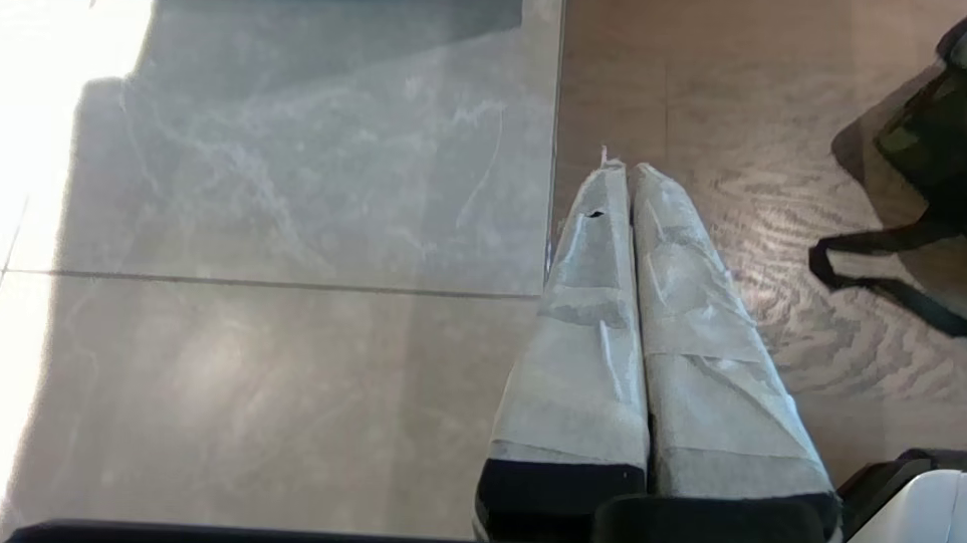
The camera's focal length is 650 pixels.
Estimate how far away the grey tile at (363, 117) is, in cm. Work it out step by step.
Physical size ≈ 57.3 cm
Edges: (80, 102), (551, 127)
Apparent size = √((551 - 80)² + (127 - 102)²) = 472 px
Distance from the camera = focal length × physical size / apparent size = 650 × 57.3 / 472 = 78.9 cm
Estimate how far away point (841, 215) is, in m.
0.727
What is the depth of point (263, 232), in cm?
71.6
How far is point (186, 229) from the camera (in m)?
0.717
